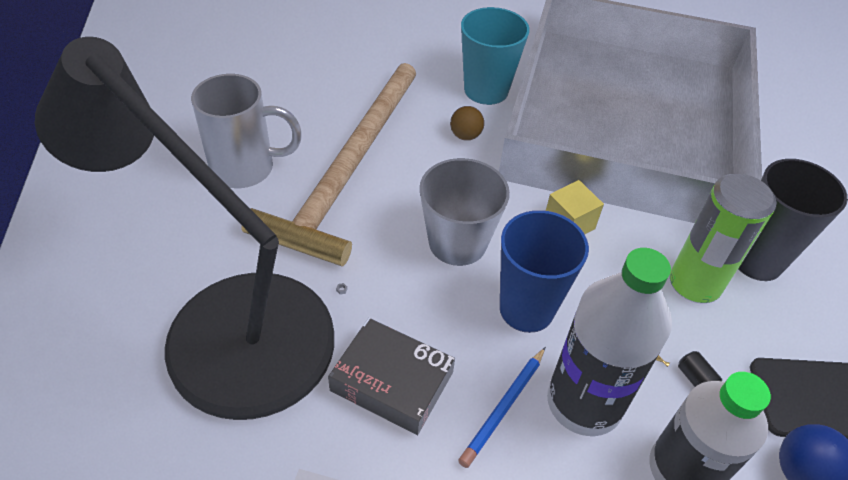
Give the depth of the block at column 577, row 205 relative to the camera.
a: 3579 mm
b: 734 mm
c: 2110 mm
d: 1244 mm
b
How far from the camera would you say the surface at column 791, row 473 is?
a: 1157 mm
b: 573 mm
b
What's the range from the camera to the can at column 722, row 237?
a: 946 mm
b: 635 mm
b
